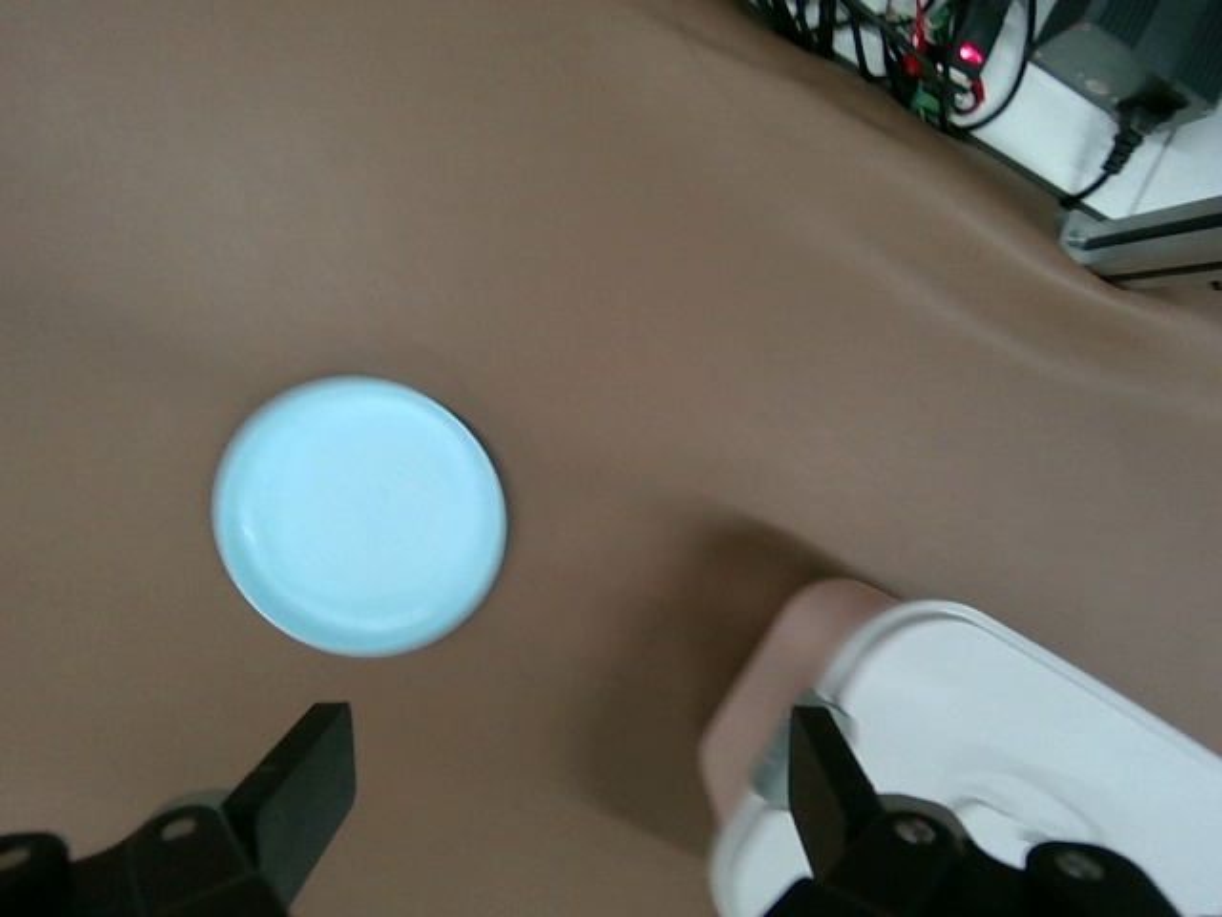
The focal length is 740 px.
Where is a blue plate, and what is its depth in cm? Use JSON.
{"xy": [358, 501], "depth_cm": 50.4}
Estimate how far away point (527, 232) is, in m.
0.498
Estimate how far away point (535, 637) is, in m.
0.541
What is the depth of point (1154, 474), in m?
0.594
